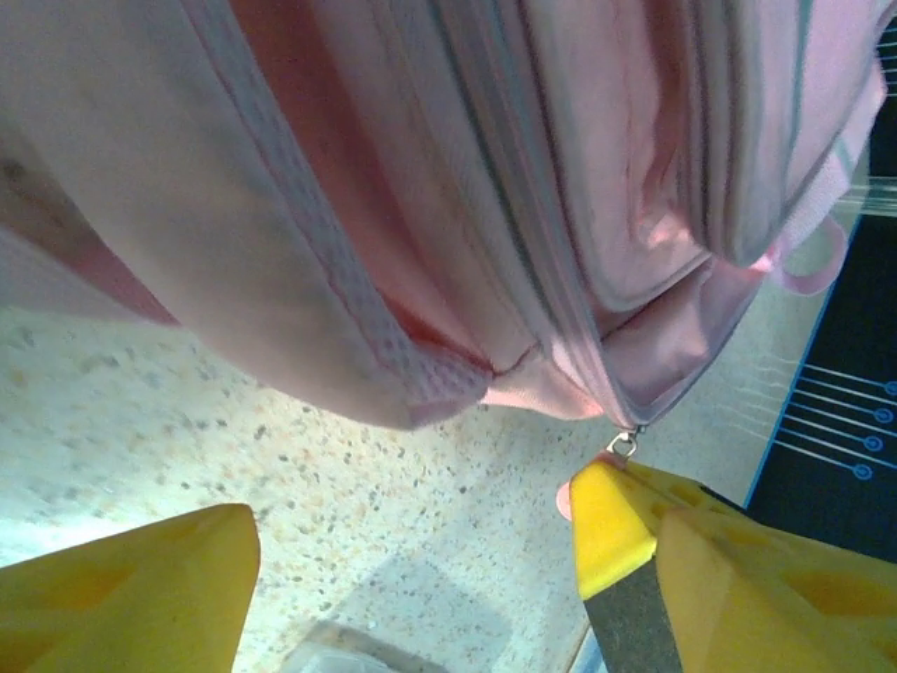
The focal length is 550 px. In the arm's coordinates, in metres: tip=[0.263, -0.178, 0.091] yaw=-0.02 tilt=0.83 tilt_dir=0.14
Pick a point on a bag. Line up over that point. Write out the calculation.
Bag: pixel (530, 204)
Where the gripper would land: (235, 391)
Error right in the image ≈ 0.035 m
Error up in the image ≈ 0.052 m
Image right, in the arm's axes = (cos(yaw), sin(yaw)) = (cos(-0.02), sin(-0.02)) = (1.000, -0.020)
Image up, in the arm's axes = (-sin(yaw), cos(yaw)) = (0.020, 1.000)
Move = error right * image right + error up * image up = 0.035 * (1.000, -0.020) + 0.052 * (0.020, 1.000) = (0.036, 0.051) m
New position = tip + move = (0.263, -0.178) + (0.036, 0.051) = (0.299, -0.127) m
Length of the move = sqrt(0.036^2 + 0.051^2) = 0.062 m
Lined up to begin with (within 0.02 m)? 0.062 >= 0.02, so no
